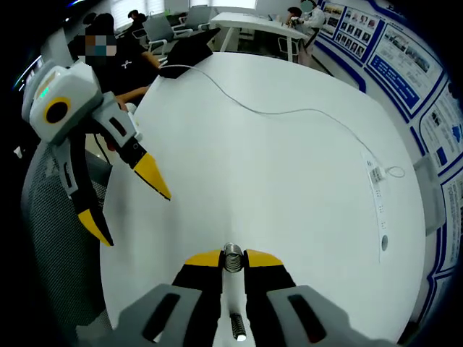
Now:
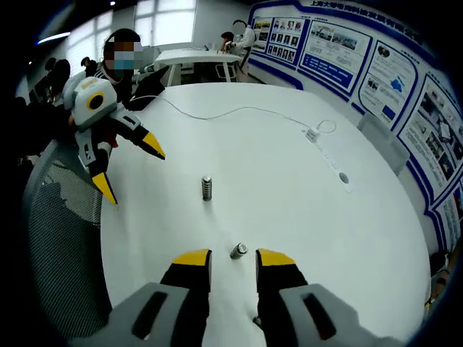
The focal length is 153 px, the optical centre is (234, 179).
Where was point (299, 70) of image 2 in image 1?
[366, 69]
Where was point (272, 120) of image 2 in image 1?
[340, 138]
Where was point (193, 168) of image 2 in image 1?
[222, 201]
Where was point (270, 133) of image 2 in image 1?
[335, 161]
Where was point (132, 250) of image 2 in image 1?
[133, 281]
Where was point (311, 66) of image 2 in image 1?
[379, 69]
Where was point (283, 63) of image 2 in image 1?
[351, 56]
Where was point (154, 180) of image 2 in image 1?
[167, 204]
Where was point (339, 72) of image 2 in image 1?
[406, 89]
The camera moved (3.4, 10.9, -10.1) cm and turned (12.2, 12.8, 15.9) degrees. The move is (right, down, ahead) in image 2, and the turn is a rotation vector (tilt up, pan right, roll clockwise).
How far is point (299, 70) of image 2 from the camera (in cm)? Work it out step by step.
Same point in image 1: (366, 69)
Lens distortion: too large to triangulate
Estimated depth ≈ 201.8 cm
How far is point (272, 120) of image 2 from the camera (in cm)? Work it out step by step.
Same point in image 1: (340, 138)
Lens distortion: too large to triangulate
Estimated depth ≈ 47.6 cm
